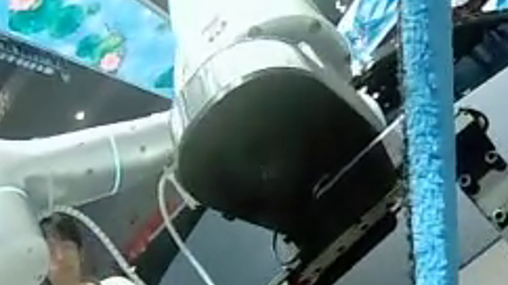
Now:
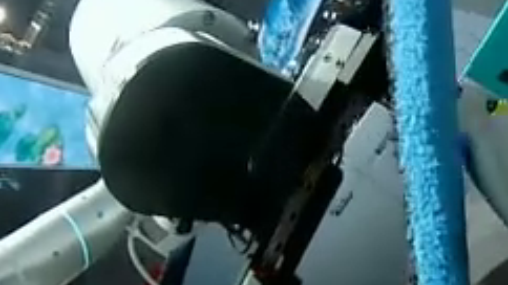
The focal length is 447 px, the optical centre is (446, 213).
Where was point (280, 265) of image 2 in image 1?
[312, 283]
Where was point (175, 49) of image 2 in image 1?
[284, 72]
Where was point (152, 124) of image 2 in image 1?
[244, 132]
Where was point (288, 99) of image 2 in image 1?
[370, 145]
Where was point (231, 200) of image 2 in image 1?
[289, 214]
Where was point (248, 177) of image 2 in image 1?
[311, 199]
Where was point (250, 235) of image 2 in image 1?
[295, 250]
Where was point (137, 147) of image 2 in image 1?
[221, 149]
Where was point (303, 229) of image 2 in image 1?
[344, 261]
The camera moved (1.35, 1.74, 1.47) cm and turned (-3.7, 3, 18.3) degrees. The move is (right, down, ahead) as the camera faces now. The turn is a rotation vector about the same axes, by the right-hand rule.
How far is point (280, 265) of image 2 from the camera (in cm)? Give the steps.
Same point in image 1: (312, 283)
Lens distortion: too large to triangulate
Depth ≈ 18.0 cm
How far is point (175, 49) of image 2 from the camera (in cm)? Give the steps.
Same point in image 1: (284, 72)
Lens distortion: too large to triangulate
Depth ≈ 12.0 cm
